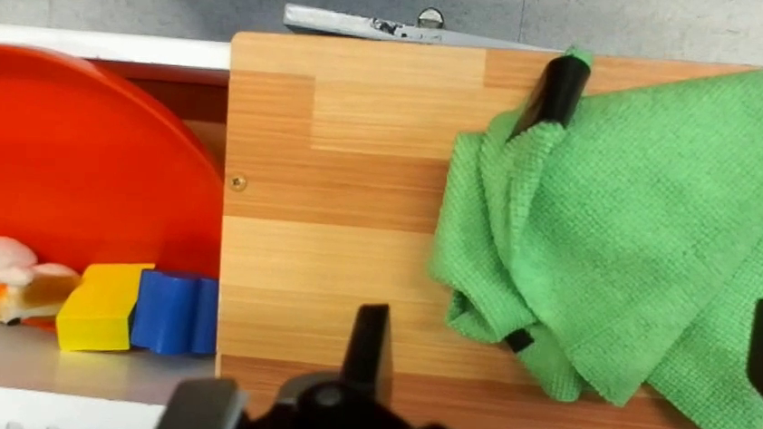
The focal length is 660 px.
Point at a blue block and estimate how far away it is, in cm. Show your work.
Position in the image: (173, 326)
Endpoints: (171, 354), (181, 274)
Apparent size = sqrt((181 - 171)**2 + (354 - 274)**2) = 81 px
True size ~ 4.1 cm
Depth = focal length * true size / apparent size = 660 * 4.1 / 81 = 33.4 cm
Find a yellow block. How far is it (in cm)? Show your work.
Position in the image: (92, 323)
Endpoints: (104, 264), (104, 350)
Apparent size = 350 - 264 = 86 px
True size ~ 4.9 cm
Depth = focal length * true size / apparent size = 660 * 4.9 / 86 = 37.6 cm
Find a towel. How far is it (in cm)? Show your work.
Position in the image: (661, 212)
Endpoints: (624, 91), (668, 400)
Apparent size = sqrt((668 - 624)**2 + (400 - 91)**2) = 312 px
True size ~ 12.3 cm
Depth = focal length * true size / apparent size = 660 * 12.3 / 312 = 26.0 cm
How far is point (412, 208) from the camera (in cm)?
27.6
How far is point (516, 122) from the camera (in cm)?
25.5
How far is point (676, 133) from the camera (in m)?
0.249
